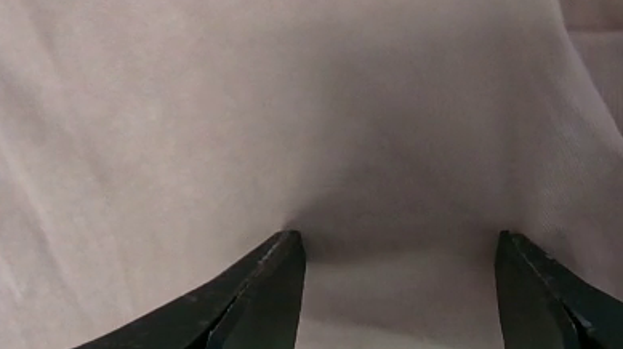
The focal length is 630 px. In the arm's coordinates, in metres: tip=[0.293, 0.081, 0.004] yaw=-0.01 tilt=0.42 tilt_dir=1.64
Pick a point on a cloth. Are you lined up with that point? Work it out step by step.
Cloth: pixel (399, 21)
Spot straight below the gripper: (396, 247)
Offset right in the picture ≈ 0.001 m
Offset up in the picture ≈ 0.052 m
Picture right, in the arm's axes = (cos(yaw), sin(yaw)) = (cos(-0.01), sin(-0.01)) = (1.000, -0.010)
Picture up, in the arm's axes = (-sin(yaw), cos(yaw)) = (0.010, 1.000)
Move = offset right × picture right + offset up × picture up = 0.001 × (1.000, -0.010) + 0.052 × (0.010, 1.000) = (0.002, 0.052) m
New position = tip + move = (0.293, 0.081) + (0.002, 0.052) = (0.295, 0.133) m
Length of the move = √(0.002² + 0.052²) = 0.052 m
Lined up (within 0.02 m)? 0.052 ≥ 0.02, so no
